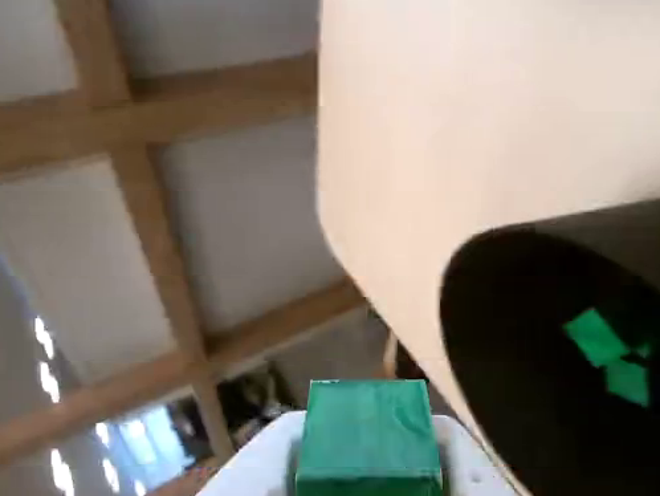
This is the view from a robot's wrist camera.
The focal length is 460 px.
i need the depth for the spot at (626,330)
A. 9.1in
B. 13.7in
A. 9.1in
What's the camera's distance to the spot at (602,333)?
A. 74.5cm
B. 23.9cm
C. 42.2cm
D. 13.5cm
B. 23.9cm
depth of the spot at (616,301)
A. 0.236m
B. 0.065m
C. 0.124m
A. 0.236m
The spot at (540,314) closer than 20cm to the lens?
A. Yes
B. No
B. No
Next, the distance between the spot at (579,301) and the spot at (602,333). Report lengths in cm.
1.9cm.
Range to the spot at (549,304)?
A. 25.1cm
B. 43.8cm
A. 25.1cm
